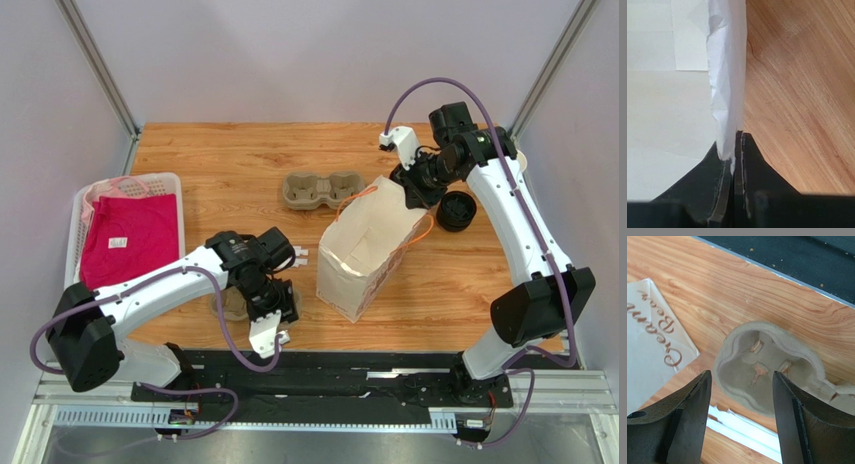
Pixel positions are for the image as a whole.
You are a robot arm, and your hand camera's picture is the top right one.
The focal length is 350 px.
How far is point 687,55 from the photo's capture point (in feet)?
1.158

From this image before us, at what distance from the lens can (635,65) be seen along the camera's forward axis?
14.01 inches

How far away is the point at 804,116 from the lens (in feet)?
1.254

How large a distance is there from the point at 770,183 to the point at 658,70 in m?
0.288

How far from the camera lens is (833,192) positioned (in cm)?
41.6

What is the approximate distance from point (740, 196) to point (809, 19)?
0.966 ft

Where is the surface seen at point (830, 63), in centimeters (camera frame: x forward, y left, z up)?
(36.1, -9.3, 5.2)

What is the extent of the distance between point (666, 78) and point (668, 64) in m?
0.016

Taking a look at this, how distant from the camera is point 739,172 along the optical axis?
3.87 inches

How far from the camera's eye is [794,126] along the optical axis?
0.387 m

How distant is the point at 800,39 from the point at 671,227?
33.5cm

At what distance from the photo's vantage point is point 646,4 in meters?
0.337

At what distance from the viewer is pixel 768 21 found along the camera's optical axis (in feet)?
1.135

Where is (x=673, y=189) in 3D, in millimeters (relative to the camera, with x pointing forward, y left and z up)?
(85, 16, -18)

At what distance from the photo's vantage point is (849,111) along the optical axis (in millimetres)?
380

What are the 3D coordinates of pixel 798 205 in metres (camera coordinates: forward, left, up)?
(0.035, -0.006, -0.009)

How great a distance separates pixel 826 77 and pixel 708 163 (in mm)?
283
